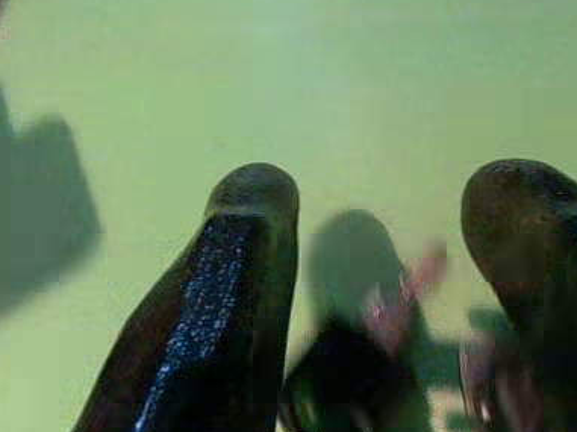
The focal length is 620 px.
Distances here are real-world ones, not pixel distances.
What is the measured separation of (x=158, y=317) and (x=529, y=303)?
0.169 feet

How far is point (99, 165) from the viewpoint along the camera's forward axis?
0.141 meters

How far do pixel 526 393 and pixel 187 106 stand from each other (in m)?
0.093

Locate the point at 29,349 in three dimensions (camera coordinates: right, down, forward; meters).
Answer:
(-0.049, 0.025, 0.124)

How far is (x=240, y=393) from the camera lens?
0.065 metres

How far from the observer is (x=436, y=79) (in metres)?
0.121

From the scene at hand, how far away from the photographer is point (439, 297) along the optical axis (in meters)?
0.100

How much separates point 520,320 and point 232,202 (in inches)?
1.82

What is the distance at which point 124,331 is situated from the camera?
2.73 inches

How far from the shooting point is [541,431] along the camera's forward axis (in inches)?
3.29

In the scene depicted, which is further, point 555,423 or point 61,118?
point 61,118

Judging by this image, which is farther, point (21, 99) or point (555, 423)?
point (21, 99)

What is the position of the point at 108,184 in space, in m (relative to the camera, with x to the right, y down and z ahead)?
(-0.039, -0.007, 0.137)

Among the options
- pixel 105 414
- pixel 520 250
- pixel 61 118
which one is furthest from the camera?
pixel 61 118

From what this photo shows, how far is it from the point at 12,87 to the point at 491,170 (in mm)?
127

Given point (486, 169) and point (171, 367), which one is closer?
point (171, 367)

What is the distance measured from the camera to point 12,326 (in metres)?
0.128

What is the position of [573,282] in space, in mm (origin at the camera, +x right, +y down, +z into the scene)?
(34, 8, 70)

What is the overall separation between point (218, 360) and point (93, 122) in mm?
101

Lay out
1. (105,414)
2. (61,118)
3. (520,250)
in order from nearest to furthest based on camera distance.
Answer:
1. (105,414)
2. (520,250)
3. (61,118)

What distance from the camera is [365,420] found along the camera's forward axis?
9.6 centimetres

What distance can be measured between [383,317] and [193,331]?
46 millimetres

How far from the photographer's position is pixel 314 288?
110 millimetres
